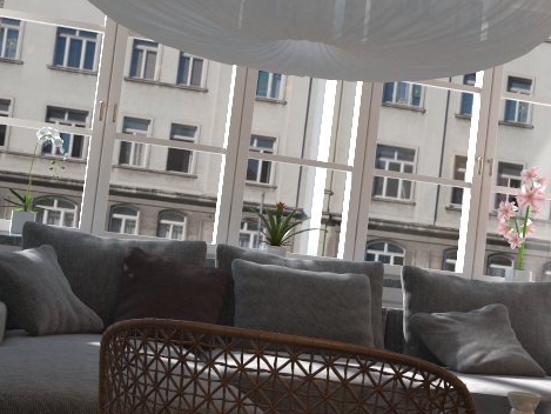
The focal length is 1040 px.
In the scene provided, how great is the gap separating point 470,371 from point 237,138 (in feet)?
5.80

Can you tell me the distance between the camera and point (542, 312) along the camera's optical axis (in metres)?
5.06

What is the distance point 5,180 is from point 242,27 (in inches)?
2374

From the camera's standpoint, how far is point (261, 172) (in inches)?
2337

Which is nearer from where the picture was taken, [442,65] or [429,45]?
[429,45]

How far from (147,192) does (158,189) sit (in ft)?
2.09

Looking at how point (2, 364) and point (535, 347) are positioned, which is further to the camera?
point (535, 347)

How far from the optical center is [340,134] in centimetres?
5650

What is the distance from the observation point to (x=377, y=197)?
55695mm

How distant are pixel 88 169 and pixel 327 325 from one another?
4.97 feet

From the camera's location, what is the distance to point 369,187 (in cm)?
557

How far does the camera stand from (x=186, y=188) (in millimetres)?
59961

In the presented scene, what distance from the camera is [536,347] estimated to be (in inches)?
195

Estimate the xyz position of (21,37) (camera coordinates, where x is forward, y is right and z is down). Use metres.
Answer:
(61.52, -14.85, -9.95)

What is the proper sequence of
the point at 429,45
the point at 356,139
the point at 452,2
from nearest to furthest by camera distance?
the point at 452,2 < the point at 429,45 < the point at 356,139

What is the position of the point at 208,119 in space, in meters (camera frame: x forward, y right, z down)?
(60.13, -3.84, -5.05)

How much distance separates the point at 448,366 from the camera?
181 inches

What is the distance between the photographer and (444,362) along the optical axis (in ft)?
15.1

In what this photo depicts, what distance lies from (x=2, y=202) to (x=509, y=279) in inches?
2282

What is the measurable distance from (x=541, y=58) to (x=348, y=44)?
53.9 meters

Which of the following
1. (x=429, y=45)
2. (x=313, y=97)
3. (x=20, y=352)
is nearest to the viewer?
(x=429, y=45)

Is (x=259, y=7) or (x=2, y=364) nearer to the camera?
(x=259, y=7)

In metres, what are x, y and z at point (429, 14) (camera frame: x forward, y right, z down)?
(2.63, 0.39, -0.49)
